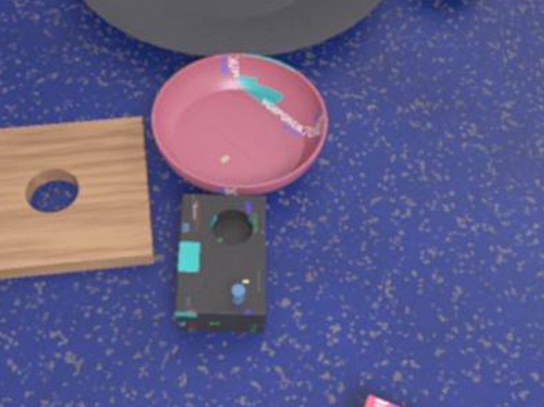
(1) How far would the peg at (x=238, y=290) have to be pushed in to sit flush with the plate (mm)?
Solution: 10
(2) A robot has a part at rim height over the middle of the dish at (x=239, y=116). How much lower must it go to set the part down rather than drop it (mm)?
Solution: 21
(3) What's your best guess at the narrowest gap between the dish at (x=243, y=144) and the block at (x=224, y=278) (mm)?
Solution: 4
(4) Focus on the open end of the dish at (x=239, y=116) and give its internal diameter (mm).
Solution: 106
